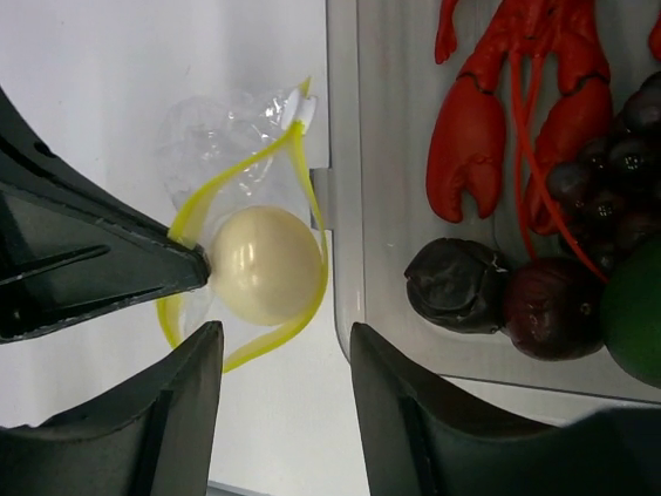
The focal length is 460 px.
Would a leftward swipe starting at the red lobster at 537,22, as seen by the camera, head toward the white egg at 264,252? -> Yes
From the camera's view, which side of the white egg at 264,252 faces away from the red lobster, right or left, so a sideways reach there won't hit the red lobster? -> Left
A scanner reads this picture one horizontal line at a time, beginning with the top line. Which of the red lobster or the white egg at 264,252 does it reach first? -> The red lobster
